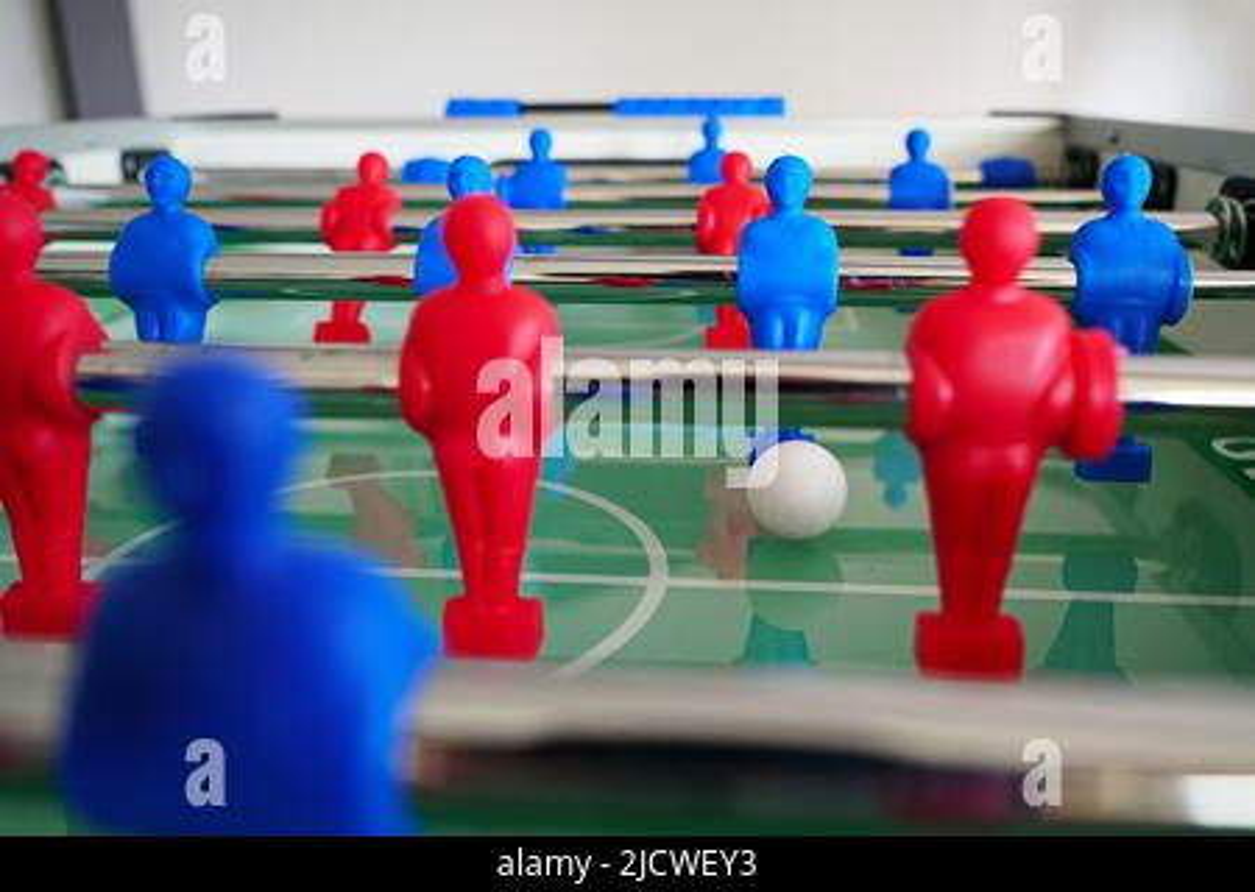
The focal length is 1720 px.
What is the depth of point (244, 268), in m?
0.63
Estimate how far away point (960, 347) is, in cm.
42.6
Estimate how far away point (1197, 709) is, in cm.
32.7
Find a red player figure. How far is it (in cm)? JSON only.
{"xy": [997, 427], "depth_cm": 42.6}
